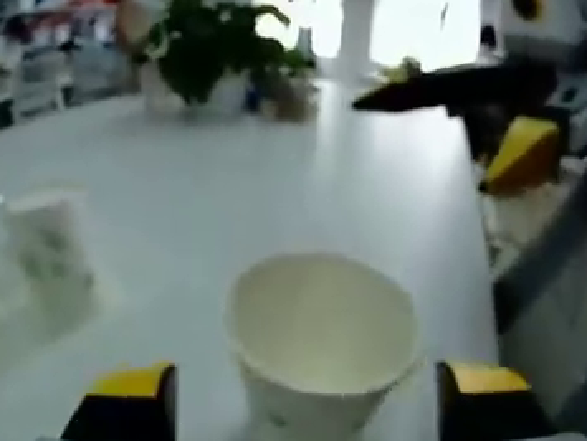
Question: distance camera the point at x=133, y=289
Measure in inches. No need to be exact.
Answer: 10 inches

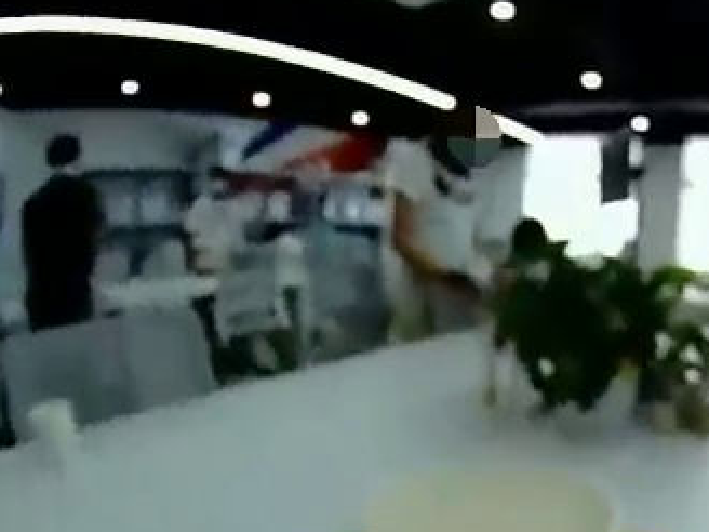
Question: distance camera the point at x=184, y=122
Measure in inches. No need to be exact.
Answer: 231 inches

